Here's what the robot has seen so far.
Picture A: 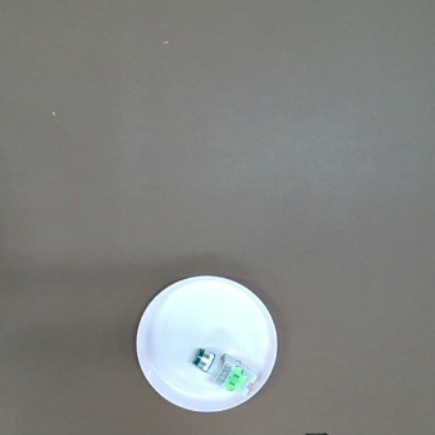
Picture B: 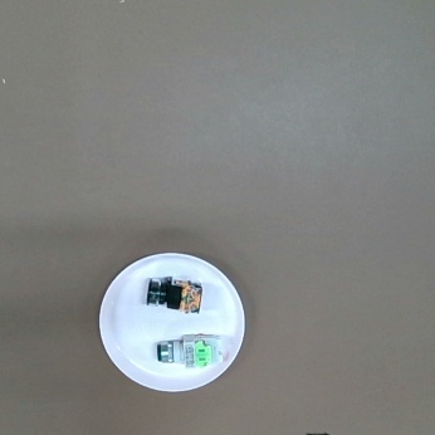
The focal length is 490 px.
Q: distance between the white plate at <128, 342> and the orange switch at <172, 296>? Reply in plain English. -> Around 9.2 centimetres, point to point.
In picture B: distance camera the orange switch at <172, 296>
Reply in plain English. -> Around 60.7 centimetres.
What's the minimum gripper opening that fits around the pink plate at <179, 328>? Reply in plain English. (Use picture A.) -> Just about 18.6 centimetres.
